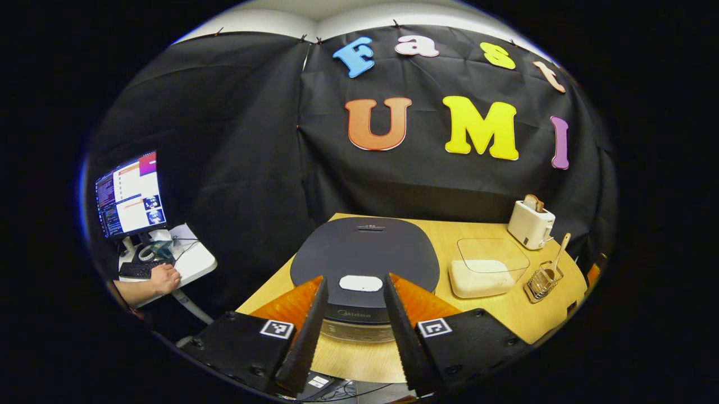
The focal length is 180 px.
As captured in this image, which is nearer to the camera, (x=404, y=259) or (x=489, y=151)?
(x=404, y=259)

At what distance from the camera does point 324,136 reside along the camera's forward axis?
778mm

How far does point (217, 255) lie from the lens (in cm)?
64.2

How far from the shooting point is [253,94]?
0.584 meters

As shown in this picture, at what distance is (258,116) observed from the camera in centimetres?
65.3

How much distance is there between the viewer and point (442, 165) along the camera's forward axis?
64.9 centimetres

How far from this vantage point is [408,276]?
0.174 metres

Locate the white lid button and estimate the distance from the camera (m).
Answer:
(361,282), 0.165 m

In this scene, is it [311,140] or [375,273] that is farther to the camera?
[311,140]

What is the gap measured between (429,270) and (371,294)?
0.257 ft

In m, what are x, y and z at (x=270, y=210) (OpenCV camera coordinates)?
(-0.448, 0.039, 0.830)

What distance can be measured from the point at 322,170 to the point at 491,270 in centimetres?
83.3

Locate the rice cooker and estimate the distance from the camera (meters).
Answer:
(365, 252), 0.224 meters

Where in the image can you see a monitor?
[130,193]

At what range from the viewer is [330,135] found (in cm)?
77.0

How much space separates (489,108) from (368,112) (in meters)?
0.536

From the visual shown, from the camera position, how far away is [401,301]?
0.311 ft

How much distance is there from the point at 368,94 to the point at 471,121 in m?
0.467

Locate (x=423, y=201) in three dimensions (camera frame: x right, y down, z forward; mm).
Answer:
(284, -14, 742)
